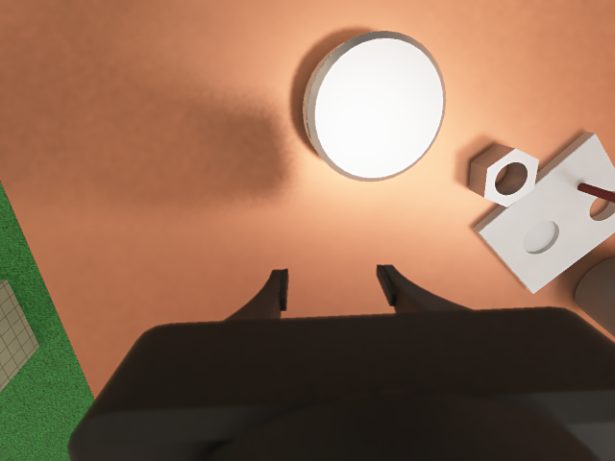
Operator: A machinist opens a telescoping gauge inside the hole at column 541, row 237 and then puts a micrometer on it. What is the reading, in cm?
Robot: 3.2
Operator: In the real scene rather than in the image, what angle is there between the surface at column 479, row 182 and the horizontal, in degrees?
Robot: 90
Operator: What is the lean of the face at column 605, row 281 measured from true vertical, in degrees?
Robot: 4
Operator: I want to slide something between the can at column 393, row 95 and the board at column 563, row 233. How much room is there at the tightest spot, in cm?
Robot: 9.7
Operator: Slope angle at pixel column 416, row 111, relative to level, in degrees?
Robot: 0
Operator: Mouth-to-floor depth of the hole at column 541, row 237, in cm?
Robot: 0.4
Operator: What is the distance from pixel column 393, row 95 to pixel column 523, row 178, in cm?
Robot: 12.8
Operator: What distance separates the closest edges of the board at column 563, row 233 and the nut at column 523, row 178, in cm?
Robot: 0.8
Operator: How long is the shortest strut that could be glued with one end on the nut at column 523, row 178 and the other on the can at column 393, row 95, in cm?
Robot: 5.3
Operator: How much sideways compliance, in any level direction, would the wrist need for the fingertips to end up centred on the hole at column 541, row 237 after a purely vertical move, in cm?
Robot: 20.7
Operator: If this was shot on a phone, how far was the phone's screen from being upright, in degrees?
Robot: 64
